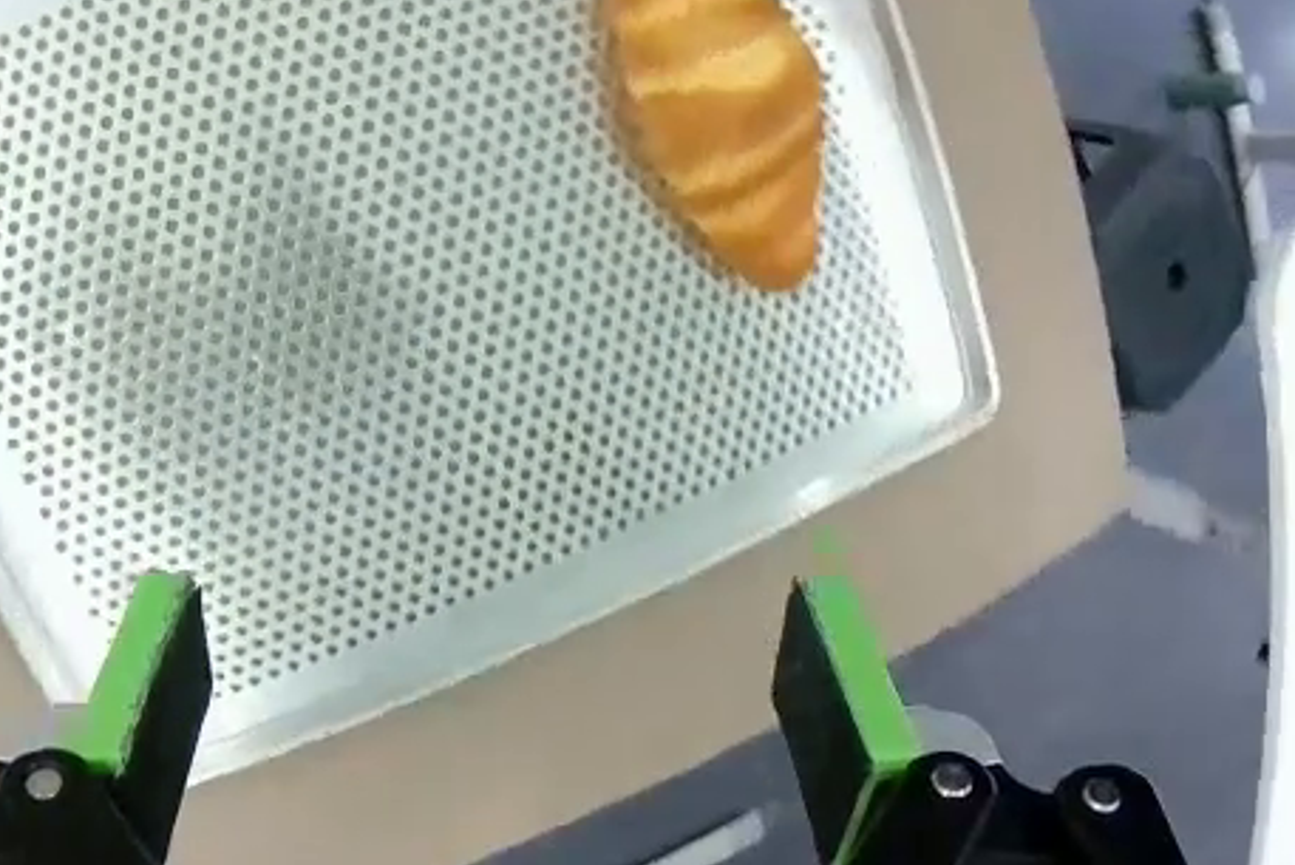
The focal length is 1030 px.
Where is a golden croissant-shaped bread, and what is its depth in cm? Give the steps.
Pixel: (718, 131)
Opposite edges: (625, 117), (820, 75)
Size in the image = sqrt((820 - 625)^2 + (117 - 75)^2) = 199 px
True size ≈ 7.0 cm
Distance from the camera = focal length * true size / size in the image = 1030 * 7.0 / 199 = 36.2 cm
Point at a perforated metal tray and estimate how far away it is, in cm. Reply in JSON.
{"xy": [296, 282], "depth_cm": 35.6}
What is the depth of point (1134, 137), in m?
1.061
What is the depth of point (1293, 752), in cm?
54.6
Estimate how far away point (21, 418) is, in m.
0.340
